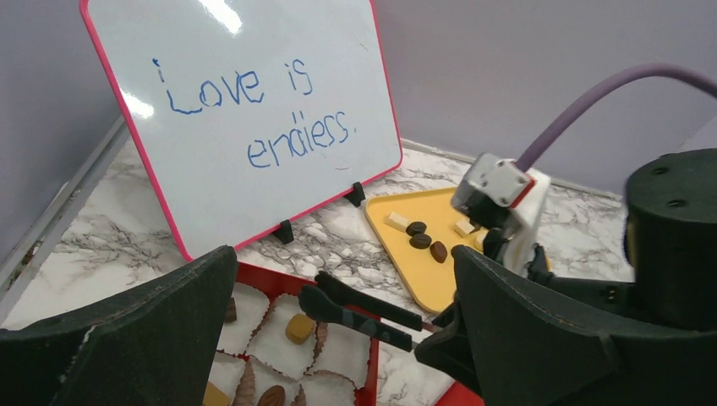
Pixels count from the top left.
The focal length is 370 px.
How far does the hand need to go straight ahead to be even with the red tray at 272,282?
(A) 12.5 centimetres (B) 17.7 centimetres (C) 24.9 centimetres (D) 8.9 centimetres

A

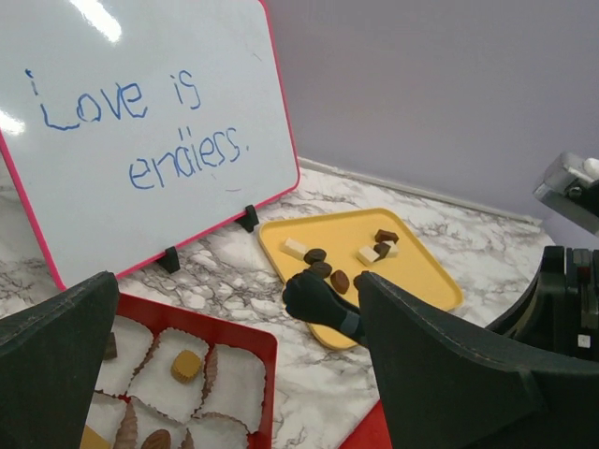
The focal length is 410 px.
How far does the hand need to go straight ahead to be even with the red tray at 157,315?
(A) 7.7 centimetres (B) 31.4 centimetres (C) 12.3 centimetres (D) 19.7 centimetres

C

